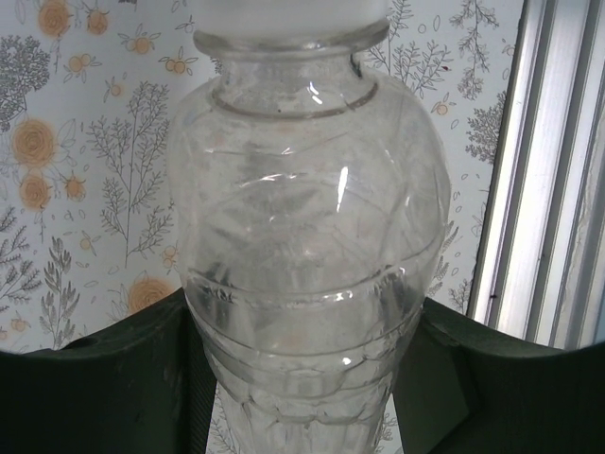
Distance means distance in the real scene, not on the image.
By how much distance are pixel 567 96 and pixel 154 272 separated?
13.74 inches

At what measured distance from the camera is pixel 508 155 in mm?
276

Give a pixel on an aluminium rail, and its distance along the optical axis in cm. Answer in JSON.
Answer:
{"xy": [548, 189], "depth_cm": 27.4}

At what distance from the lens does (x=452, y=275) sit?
285mm

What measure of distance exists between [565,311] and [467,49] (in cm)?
21.1

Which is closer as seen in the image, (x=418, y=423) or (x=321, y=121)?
(x=418, y=423)

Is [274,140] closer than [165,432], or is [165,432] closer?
[165,432]

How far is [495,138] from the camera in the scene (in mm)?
276

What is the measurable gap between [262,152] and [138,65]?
0.420 feet

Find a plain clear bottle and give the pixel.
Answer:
(302, 228)

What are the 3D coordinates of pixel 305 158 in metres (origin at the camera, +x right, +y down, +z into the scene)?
(0.005, -0.055, 0.295)

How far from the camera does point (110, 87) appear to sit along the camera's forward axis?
0.307 meters

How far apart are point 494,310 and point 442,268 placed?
0.171 feet

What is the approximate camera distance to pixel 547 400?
4.8 cm

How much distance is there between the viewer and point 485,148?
277 millimetres

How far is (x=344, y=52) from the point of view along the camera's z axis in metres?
0.288

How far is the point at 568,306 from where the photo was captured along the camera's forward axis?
0.910ft

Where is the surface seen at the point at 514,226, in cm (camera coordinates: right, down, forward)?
(16.4, -0.1, 27.9)

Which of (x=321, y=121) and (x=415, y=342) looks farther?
(x=321, y=121)
